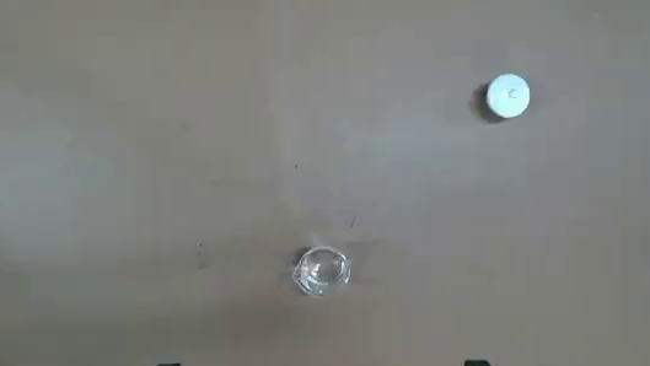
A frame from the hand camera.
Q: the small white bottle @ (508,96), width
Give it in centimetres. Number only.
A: 5.4
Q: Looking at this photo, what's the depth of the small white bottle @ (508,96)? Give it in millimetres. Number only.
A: 572
